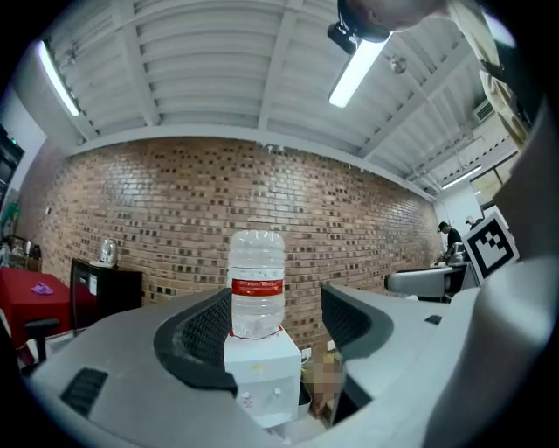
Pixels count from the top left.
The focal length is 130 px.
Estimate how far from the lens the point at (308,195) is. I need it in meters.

1.279

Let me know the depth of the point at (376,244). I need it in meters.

1.395

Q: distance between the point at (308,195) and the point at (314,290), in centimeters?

87.5

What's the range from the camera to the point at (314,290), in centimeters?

101.2

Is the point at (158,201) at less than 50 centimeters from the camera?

no

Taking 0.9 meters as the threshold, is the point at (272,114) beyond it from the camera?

yes

